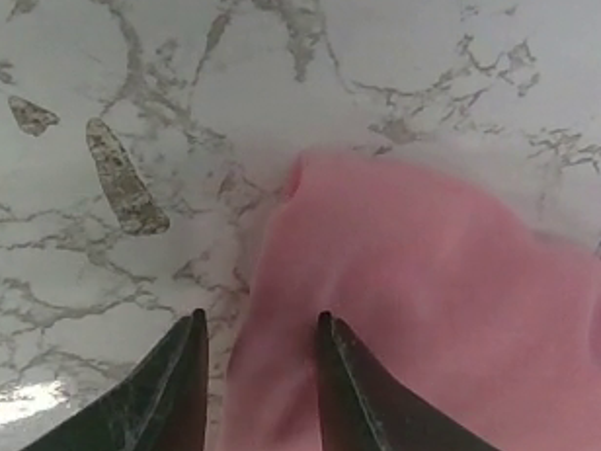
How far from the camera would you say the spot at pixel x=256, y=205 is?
15.9 cm
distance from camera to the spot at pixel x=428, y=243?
15.6 cm
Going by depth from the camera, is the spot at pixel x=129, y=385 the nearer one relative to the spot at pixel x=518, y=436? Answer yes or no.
yes
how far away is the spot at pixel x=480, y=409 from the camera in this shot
16.3 cm
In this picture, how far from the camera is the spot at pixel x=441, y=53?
16.2 cm
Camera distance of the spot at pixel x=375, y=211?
15.3 cm
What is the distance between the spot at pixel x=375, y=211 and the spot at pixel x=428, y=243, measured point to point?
1.3 cm
